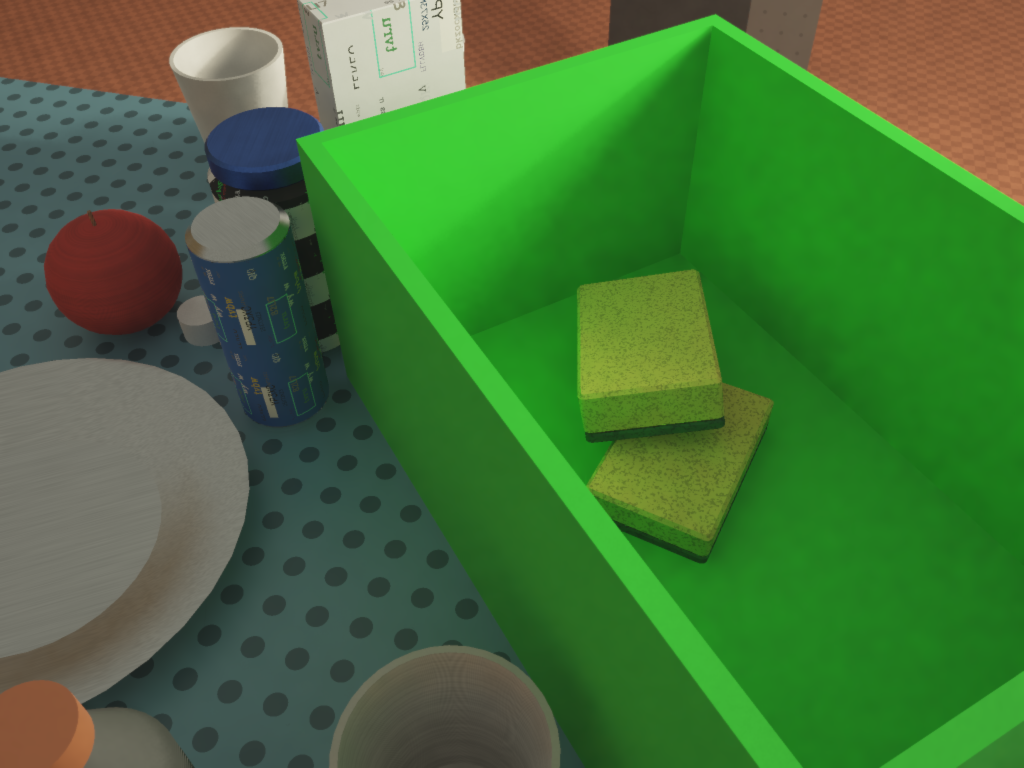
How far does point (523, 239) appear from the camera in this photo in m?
0.57

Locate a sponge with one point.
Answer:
[646,358]

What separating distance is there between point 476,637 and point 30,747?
23.5 cm

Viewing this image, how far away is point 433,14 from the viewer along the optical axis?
556mm

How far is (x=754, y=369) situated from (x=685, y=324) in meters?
0.08

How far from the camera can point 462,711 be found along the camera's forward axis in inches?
15.22

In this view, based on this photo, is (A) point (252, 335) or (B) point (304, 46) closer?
(A) point (252, 335)

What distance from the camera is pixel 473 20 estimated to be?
2731mm

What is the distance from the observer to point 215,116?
65.5 centimetres

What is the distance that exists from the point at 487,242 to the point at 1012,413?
29.6 cm

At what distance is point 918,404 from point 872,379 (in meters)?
0.03

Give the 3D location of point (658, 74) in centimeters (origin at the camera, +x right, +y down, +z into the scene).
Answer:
(8.5, -18.0, 53.7)

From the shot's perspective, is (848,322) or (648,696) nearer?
(648,696)

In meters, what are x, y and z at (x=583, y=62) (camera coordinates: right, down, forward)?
(0.039, -0.176, 0.507)

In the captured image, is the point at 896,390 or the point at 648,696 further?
the point at 896,390

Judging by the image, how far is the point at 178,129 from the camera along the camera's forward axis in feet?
2.58

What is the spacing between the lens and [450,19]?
0.56 meters

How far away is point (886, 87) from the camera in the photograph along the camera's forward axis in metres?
2.42
